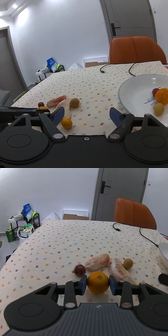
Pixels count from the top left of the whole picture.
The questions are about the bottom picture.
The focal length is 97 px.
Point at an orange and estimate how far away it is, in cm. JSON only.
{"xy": [98, 282], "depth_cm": 13.1}
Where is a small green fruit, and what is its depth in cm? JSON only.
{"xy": [127, 263], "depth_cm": 22.3}
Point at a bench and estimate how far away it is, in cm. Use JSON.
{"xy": [54, 248], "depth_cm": 25.6}
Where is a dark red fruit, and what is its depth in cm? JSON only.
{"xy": [80, 270], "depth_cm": 18.3}
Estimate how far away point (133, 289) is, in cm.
9.2
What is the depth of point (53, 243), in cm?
27.6
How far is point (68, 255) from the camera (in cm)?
24.0
